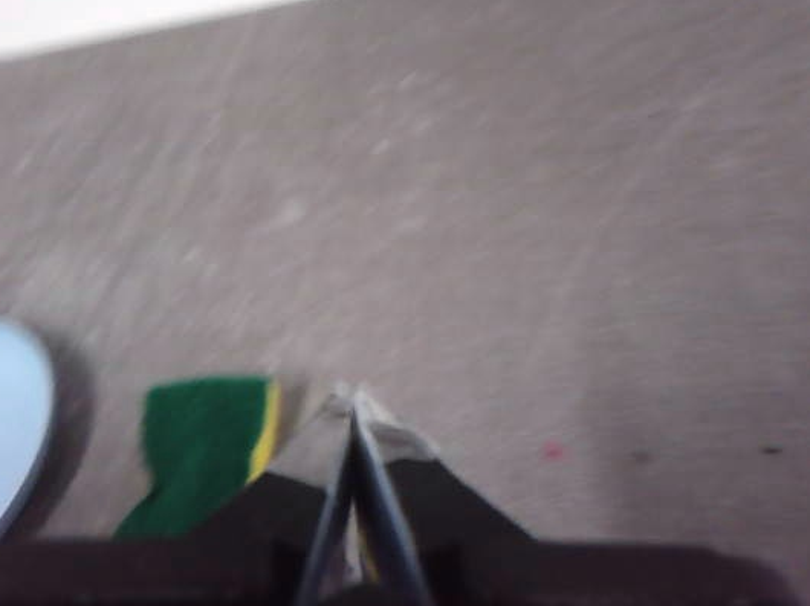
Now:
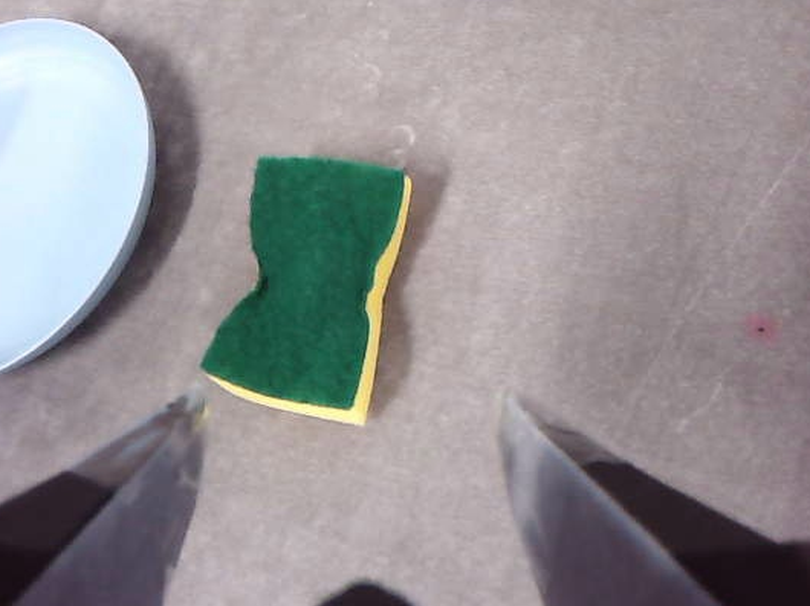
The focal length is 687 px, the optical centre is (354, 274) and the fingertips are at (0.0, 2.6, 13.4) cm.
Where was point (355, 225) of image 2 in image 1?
[230, 425]
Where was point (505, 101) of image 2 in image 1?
[341, 329]
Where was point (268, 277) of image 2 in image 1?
[158, 486]
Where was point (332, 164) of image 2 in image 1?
[209, 381]
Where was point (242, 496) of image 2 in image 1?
out of view
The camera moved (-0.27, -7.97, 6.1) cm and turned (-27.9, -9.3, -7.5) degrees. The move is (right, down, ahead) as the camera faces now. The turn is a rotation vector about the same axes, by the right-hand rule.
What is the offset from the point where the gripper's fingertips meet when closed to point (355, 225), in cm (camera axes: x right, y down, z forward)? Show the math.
Match in image 1: (230, 425)
Lens distortion: small
Without the rotation = (230, 425) rotated by (27.9, 9.3, 7.5) degrees = (347, 74)
Shift in y = 74 − 225 = -151 px
Pixels from centre = 74 − 274 = -200 px
Depth = (focal length × move down − pixels from centre × move ahead) ÷ shift = (687 × (-7.97) − (-200) × 6.1) ÷ (-151) = (-5475.39 − (-1220)) ÷ (-151) = -4255.39 ÷ (-151) = 28.2 cm
Right of the camera = (x − centre x) × depth ÷ focal length = (355 − 354) × 28.2 ÷ 687 = 0.0 cm
Down from the camera = (y − centre y) × depth ÷ focal length = (225 − 274) × 28.2 ÷ 687 = -2.0 cm
Offset = (right, down, depth) − fingertips = (0.0, -2.0, 28.2) − (0.0, 2.6, 13.4) = (0.0, -4.6, 14.8) cm
Between the fingers? no
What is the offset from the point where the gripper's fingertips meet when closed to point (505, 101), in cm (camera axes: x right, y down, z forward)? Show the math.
Match in image 1: (341, 329)
Lens distortion: small
Without the rotation = (341, 329) rotated by (27.9, 9.3, 7.5) degrees = (475, -18)
Shift in y = -18 − 101 = -119 px
Pixels from centre = -18 − 274 = -292 px
Depth = (focal length × move down − pixels from centre × move ahead) ÷ shift = (687 × (-7.97) − (-292) × 6.1) ÷ (-119) = (-5475.39 − (-1781.2)) ÷ (-119) = -3694.19 ÷ (-119) = 31.0 cm
Right of the camera = (x − centre x) × depth ÷ focal length = (505 − 354) × 31.0 ÷ 687 = 6.8 cm
Down from the camera = (y − centre y) × depth ÷ focal length = (101 − 274) × 31.0 ÷ 687 = -7.8 cm
Offset = (right, down, depth) − fingertips = (6.8, -7.8, 31.0) − (0.0, 2.6, 13.4) = (6.8, -10.4, 17.6) cm
Between the fingers? no
